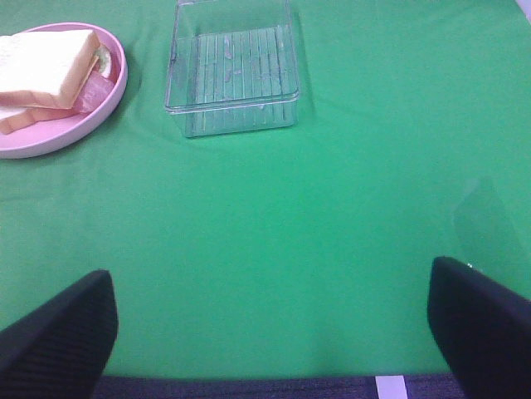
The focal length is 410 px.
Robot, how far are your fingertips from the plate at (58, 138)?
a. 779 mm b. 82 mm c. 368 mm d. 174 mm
c
